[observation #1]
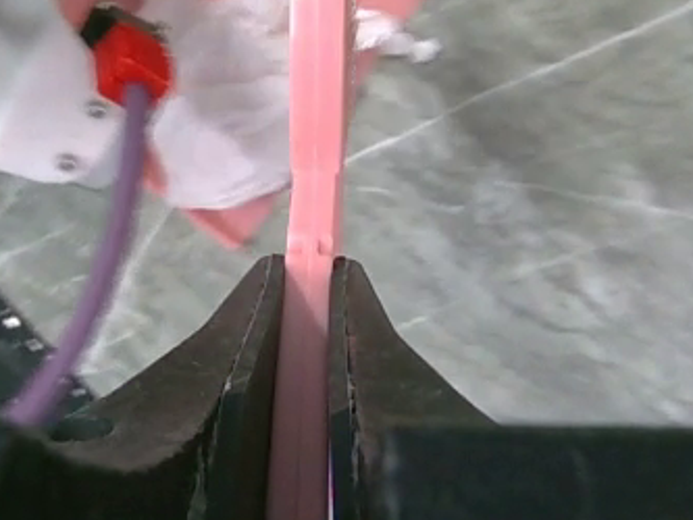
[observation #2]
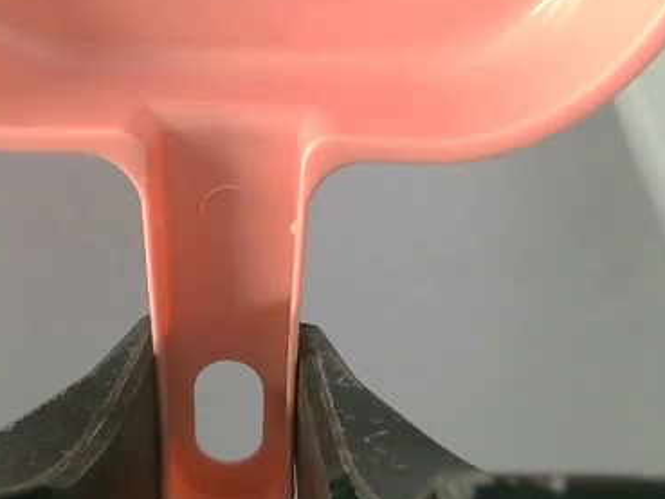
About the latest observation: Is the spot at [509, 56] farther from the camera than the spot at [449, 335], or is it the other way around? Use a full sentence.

Measured from the camera, the farther of the spot at [509, 56] and the spot at [449, 335] is the spot at [449, 335].

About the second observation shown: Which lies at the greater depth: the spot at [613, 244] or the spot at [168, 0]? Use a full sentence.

Of the spot at [613, 244] and the spot at [168, 0], the one sitting further away is the spot at [613, 244].

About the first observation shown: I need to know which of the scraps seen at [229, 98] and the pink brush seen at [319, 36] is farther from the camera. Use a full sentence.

From the camera's viewpoint, the farther of the scraps seen at [229, 98] and the pink brush seen at [319, 36] is the scraps.

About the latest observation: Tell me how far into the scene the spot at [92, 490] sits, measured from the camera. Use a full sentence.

Along the camera's viewing axis, the spot at [92, 490] is 74 mm out.

